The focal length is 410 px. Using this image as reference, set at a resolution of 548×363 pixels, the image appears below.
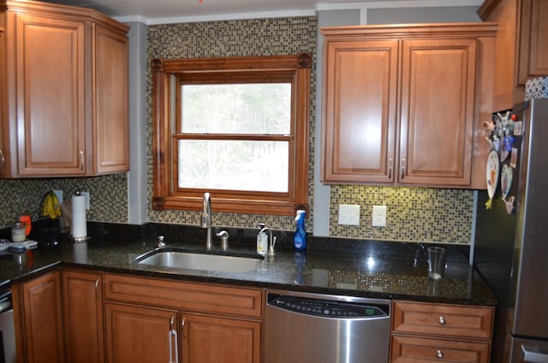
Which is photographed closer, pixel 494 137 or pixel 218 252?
pixel 494 137

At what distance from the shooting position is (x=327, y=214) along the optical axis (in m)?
2.53

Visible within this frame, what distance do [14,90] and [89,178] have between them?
2.76 feet

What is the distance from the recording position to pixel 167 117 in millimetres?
2822

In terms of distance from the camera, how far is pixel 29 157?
2297mm

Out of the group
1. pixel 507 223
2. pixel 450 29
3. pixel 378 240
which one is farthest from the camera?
pixel 378 240

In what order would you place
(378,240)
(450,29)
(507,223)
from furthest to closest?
(378,240), (450,29), (507,223)

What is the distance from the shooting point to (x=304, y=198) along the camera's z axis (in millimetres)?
2613

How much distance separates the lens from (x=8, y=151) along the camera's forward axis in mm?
2236

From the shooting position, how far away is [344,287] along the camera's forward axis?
1.97 meters

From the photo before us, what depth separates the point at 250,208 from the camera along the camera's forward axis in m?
2.71

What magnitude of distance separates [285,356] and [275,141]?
1333mm

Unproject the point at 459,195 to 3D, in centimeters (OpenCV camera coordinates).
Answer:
(109, 8, 241)

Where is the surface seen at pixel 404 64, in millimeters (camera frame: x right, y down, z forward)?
(673, -603, 2107)

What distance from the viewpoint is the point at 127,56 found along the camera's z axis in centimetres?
272

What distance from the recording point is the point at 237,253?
254 cm

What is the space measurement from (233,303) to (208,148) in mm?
1178

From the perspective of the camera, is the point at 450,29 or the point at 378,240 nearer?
the point at 450,29

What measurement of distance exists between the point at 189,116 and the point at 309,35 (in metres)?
0.99

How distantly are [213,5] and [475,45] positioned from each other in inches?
59.0

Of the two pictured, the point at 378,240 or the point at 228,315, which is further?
the point at 378,240

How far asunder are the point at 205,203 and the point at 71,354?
3.78 feet

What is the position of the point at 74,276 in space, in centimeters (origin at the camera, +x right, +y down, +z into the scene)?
(-112, 54, 229)
